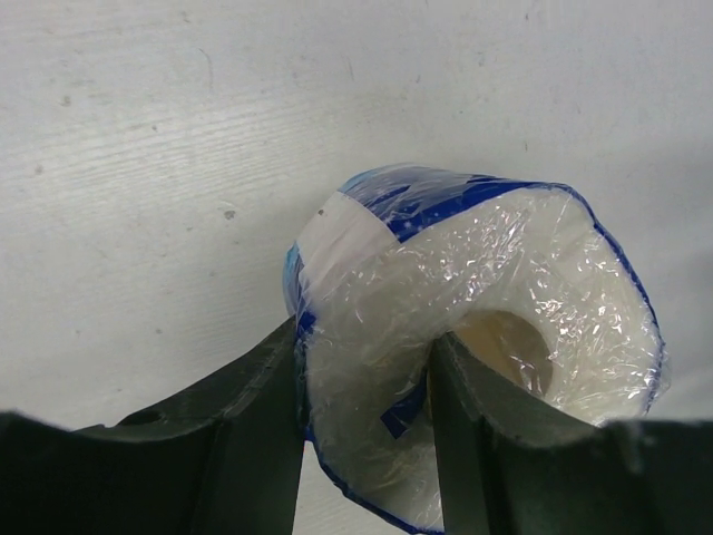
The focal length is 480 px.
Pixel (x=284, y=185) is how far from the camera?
Around 249 mm
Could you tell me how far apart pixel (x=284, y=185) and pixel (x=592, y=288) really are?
Around 164 mm
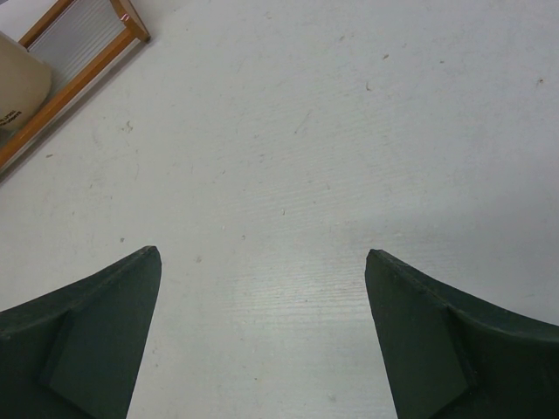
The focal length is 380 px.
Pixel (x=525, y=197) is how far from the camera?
Around 228 mm
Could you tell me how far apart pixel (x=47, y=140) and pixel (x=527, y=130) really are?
Around 497 mm
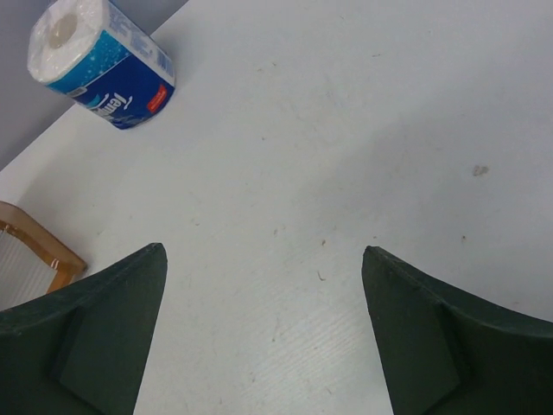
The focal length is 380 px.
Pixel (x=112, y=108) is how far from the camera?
Around 405 mm
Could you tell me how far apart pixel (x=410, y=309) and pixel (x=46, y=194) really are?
Around 513 mm
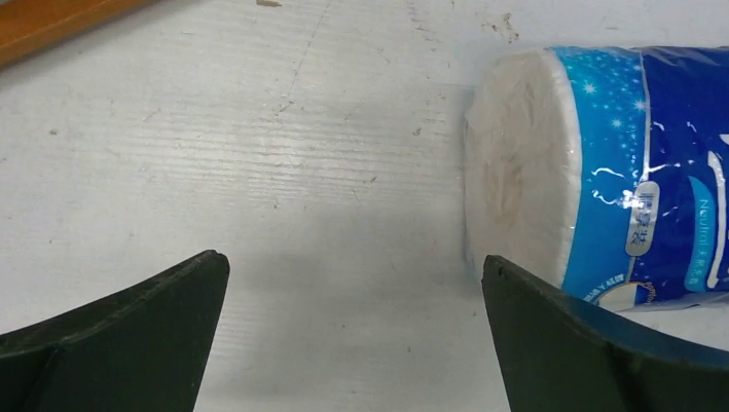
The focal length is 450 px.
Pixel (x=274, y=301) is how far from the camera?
Around 228 mm
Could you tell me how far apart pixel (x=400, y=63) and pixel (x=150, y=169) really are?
Around 138 mm
